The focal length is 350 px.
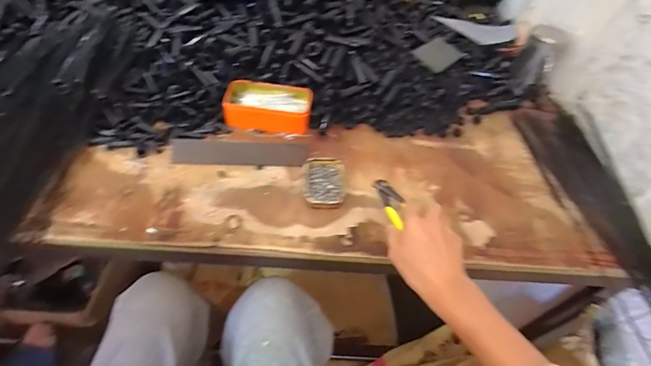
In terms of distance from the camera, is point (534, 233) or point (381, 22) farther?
point (381, 22)

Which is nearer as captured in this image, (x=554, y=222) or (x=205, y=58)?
(x=554, y=222)

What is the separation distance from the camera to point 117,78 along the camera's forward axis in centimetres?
62.5

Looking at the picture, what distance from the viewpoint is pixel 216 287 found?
117.5 cm

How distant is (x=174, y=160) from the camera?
561mm

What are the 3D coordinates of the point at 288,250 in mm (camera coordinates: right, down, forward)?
(-52, 94, 496)

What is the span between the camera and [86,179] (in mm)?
522

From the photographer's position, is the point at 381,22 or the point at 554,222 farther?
the point at 381,22

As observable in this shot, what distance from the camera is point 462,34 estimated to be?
0.85m

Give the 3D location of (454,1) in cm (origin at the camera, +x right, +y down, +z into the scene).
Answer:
(34.6, -48.7, 95.2)

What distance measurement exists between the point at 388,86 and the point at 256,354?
49.7 cm

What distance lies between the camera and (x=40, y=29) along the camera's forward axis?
679 mm

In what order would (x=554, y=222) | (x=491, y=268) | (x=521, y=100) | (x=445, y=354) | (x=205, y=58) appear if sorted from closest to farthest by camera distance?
(x=491, y=268)
(x=554, y=222)
(x=205, y=58)
(x=521, y=100)
(x=445, y=354)

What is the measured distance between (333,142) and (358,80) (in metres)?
0.13

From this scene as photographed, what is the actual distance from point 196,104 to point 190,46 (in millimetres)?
112

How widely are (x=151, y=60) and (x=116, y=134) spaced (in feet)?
0.55

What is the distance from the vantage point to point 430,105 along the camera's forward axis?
68.3 cm

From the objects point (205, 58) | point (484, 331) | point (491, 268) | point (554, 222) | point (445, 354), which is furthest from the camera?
point (445, 354)

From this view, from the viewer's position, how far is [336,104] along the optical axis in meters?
0.65

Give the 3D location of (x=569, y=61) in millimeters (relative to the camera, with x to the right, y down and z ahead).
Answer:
(502, -248, 727)

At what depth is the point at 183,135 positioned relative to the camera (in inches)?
22.81

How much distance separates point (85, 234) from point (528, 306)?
0.83m

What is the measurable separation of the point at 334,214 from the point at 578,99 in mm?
543
